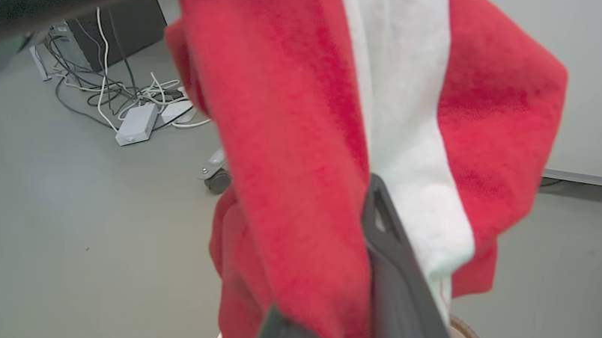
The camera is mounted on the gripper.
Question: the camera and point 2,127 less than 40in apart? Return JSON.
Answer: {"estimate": false}

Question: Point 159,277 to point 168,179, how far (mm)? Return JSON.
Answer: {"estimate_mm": 331}

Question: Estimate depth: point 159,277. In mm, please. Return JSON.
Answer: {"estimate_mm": 765}

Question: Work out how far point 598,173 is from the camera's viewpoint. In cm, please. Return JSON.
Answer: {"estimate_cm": 60.4}

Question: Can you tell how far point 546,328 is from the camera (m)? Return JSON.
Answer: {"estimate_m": 0.507}

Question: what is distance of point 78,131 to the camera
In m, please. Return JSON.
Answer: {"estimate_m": 1.366}

